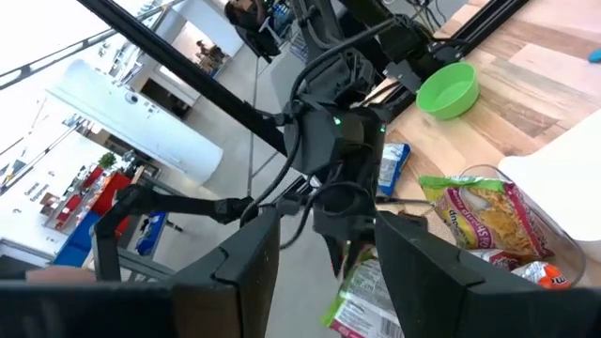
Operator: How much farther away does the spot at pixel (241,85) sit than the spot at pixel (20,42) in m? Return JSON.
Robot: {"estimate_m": 1.95}
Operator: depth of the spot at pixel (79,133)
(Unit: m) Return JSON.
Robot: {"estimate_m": 3.88}
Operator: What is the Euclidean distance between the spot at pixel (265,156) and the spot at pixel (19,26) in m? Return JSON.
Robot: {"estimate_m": 2.88}
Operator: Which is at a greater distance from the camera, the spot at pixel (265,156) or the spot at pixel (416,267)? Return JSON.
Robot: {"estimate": "spot at pixel (265,156)"}
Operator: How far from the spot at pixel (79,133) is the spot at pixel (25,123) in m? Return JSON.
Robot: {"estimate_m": 0.52}
